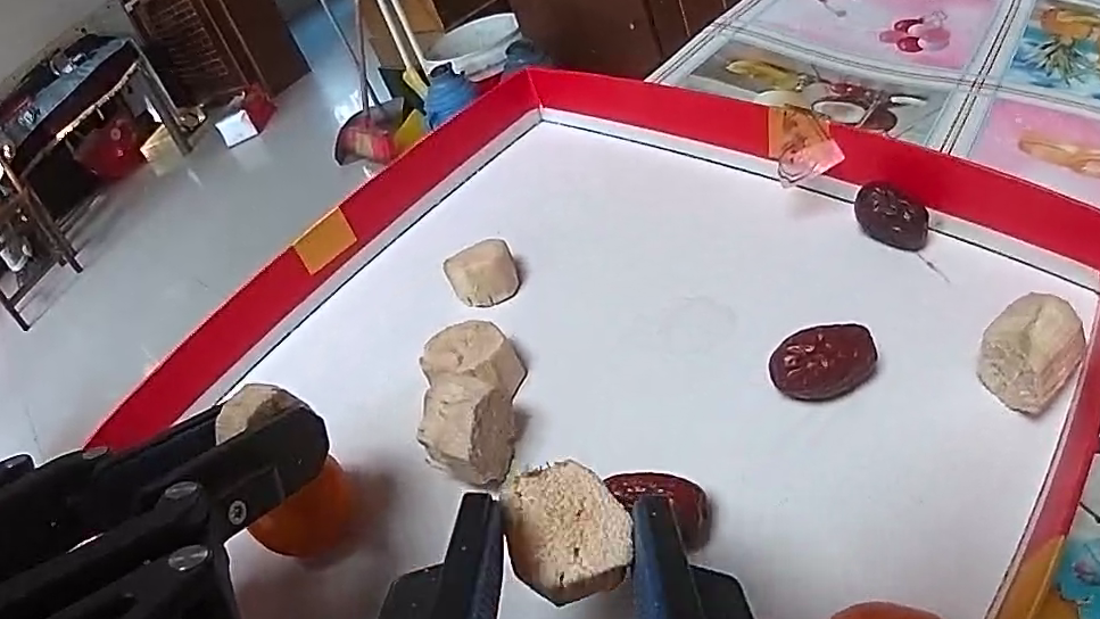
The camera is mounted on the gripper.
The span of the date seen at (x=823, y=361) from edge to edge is 2.0 cm.
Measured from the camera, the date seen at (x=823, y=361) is 17.3 cm away.
